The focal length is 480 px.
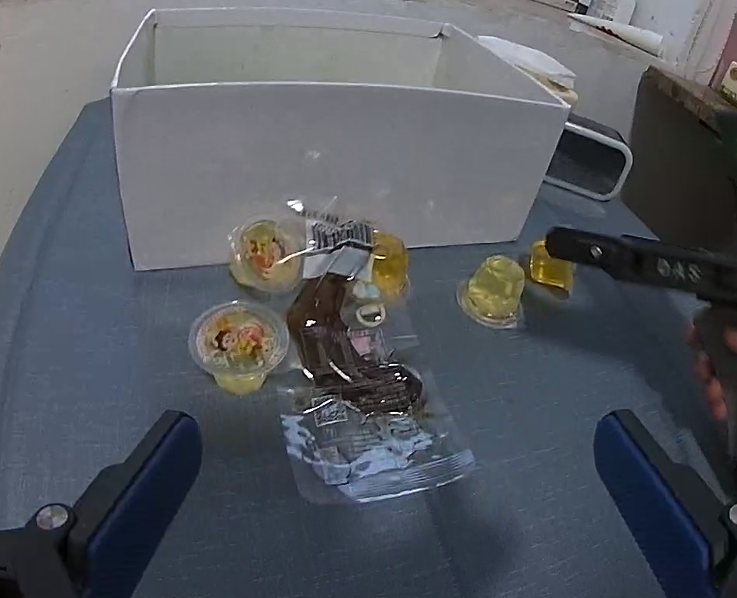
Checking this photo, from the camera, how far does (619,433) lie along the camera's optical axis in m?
0.094

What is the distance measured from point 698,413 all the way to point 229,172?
1.105 feet

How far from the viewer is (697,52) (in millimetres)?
644

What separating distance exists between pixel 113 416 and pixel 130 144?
0.137 metres

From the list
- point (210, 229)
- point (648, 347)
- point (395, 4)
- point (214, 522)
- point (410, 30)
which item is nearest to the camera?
point (214, 522)

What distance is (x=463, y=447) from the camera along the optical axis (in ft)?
0.751

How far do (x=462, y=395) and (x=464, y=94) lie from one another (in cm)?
17.2

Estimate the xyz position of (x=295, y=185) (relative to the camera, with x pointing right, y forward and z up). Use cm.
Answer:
(-4.3, 26.8, 6.5)

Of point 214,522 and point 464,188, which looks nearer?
point 214,522

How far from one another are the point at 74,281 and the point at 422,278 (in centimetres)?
22.8

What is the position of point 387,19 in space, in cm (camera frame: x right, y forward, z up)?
(1.4, 39.4, 26.2)

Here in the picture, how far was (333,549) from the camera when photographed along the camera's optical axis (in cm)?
18.3

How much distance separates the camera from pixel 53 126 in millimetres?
506

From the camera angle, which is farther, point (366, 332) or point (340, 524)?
point (366, 332)

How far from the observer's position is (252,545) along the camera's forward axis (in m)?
0.178

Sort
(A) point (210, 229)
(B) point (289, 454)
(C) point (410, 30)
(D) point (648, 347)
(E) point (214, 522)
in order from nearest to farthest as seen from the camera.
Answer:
(E) point (214, 522) → (B) point (289, 454) → (A) point (210, 229) → (D) point (648, 347) → (C) point (410, 30)

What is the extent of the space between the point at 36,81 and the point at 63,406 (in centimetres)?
49.6

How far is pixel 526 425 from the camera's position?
24.4 cm

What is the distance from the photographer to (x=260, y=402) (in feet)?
0.752

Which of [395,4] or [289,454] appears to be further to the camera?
[395,4]

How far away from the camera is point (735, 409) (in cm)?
20.5

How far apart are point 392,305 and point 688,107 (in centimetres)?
64.6

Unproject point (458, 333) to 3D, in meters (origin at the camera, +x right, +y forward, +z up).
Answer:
(0.054, 0.286, -0.021)
